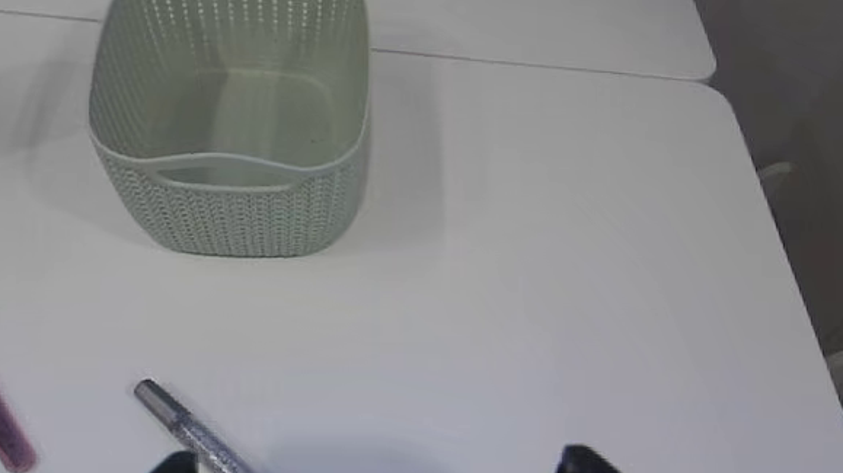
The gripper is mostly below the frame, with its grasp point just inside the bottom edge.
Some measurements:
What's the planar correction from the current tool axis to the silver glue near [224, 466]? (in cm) 7.2 centimeters to the left, then 14.5 centimeters down
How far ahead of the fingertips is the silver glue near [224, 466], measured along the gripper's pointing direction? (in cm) ~20.3 centimeters
